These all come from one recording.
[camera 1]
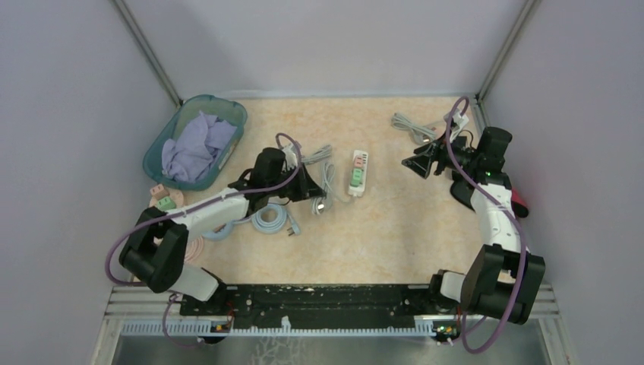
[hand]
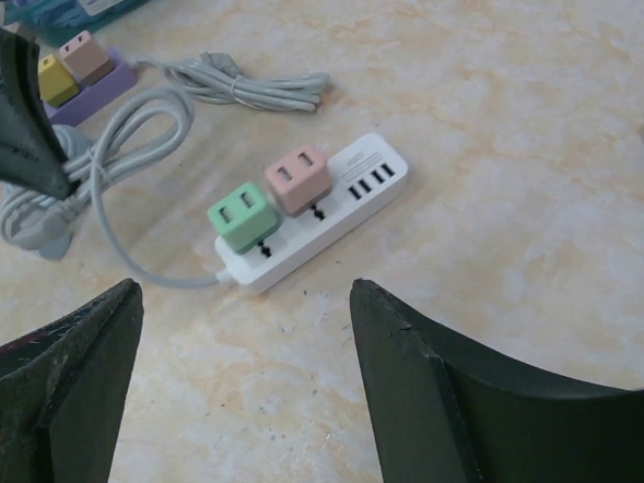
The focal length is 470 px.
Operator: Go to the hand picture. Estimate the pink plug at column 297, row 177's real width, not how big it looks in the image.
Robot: It's about 44 millimetres across.
